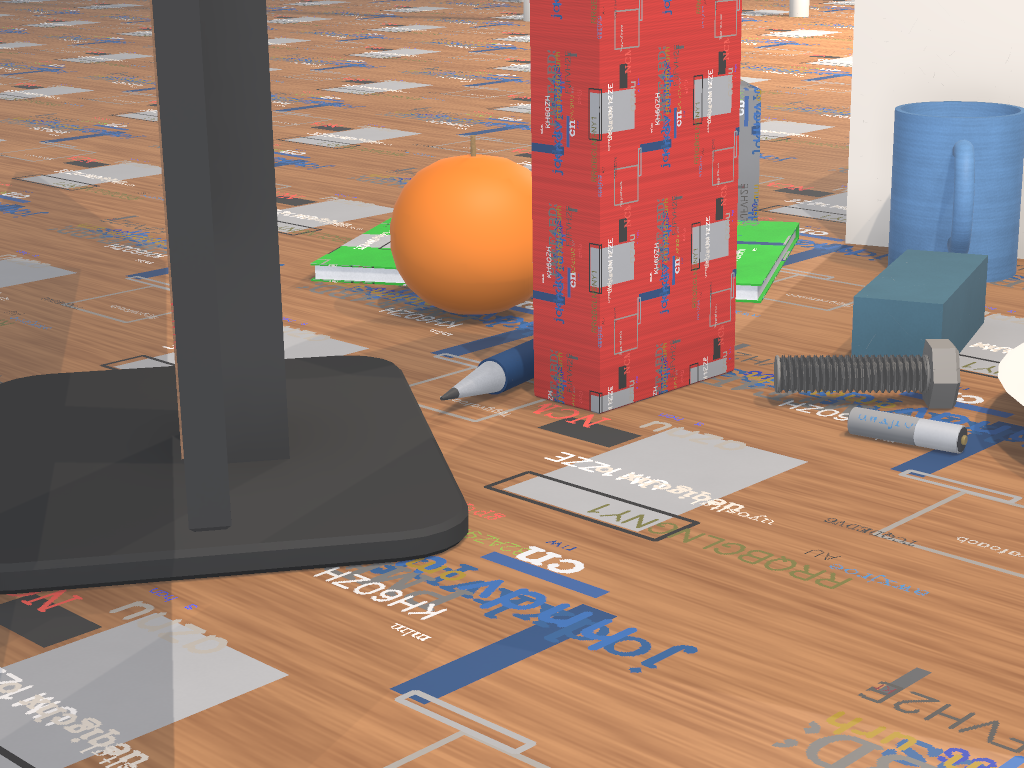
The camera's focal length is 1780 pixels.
The battery at pixel x=907, y=430 lies at roughly 66 cm from the camera.
Of the mug at pixel x=958, y=181 and the block at pixel x=920, y=303, the more distant from the viewpoint is the mug.
Seen from the camera, the surface at x=656, y=115 lies at a depth of 70 cm.
The vector from the battery at pixel x=907, y=430 to the mug at pixel x=958, y=181 has a length of 25 cm.
In the depth comparison of the surface at x=300, y=110 and the bolt at pixel x=877, y=373, the closer one is the bolt at pixel x=877, y=373.
The 3D distance between the surface at x=159, y=433 and the block at pixel x=920, y=303 comes to 32 cm.
